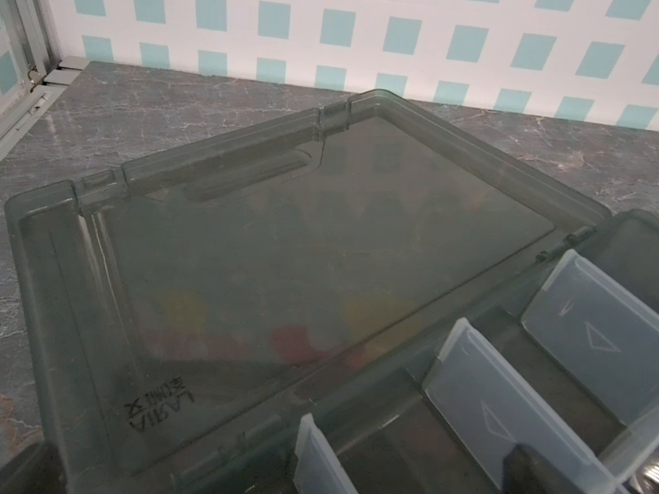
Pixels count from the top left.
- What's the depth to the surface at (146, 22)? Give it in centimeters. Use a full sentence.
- The estimated depth of the surface at (146, 22) from the camera is 40.4 centimeters.
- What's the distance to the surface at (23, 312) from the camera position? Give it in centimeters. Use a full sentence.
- The camera is separated from the surface at (23, 312) by 21.4 centimeters.
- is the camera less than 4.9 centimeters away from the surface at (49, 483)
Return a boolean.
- False
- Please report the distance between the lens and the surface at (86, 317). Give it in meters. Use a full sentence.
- In this image, the depth of the surface at (86, 317) is roughly 0.209 meters.
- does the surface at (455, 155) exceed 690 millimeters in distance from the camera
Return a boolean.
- False
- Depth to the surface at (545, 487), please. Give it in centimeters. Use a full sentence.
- The estimated depth of the surface at (545, 487) from the camera is 8.6 centimeters.
